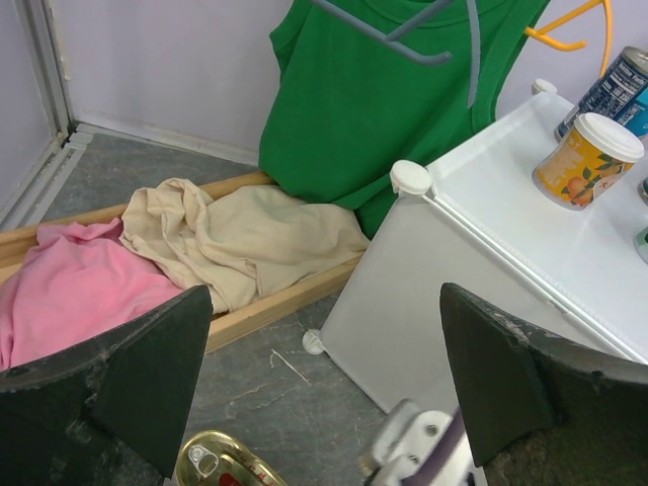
The spot at (91, 294) has a depth from the camera of 17.7 inches.
By my estimate, the spot at (519, 284) is 12.1 inches from the camera.
Seen from the camera, the spot at (141, 228) lies at a depth of 20.6 inches.
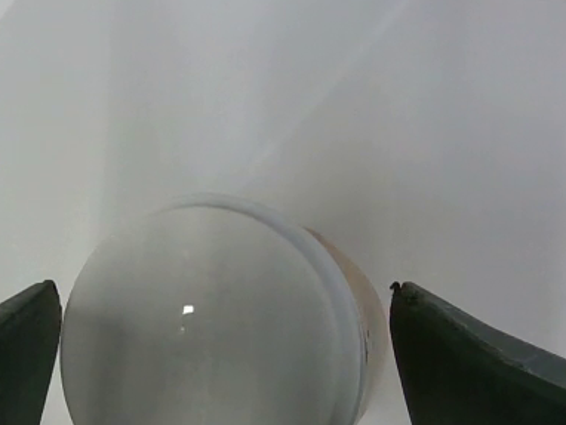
The spot at (394, 52) has a depth from the camera of 7.3 inches.
By my estimate, the spot at (522, 249) is 6.5 inches from the camera.
Seen from the camera, the spot at (399, 153) lies at a depth of 7.1 inches.
